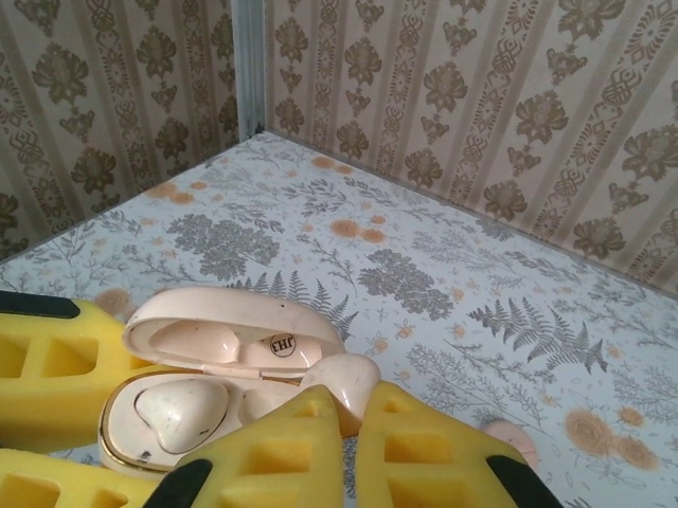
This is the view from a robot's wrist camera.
The spot at column 356, row 344 sits 17 inches from the camera.
The spot at column 628, row 115 sits 20 inches from the camera.
The spot at column 184, row 103 sits 27 inches from the camera.
The spot at column 300, row 429 sits 3 inches from the camera.
The spot at column 594, row 453 sits 15 inches from the camera.
